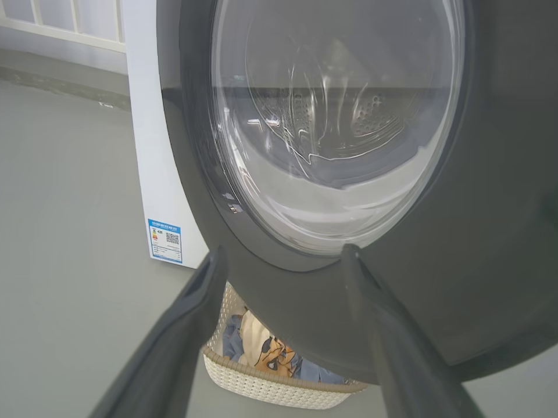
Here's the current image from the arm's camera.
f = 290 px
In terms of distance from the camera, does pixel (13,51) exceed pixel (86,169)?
Yes
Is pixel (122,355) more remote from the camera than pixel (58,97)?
No
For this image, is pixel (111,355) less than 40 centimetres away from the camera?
No
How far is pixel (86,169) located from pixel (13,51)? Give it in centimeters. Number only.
94.1
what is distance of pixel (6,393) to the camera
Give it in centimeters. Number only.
41.2
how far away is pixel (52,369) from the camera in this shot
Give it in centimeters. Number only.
44.9
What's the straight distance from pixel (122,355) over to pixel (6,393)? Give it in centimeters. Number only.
15.6
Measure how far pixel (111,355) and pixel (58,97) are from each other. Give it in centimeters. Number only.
120.6
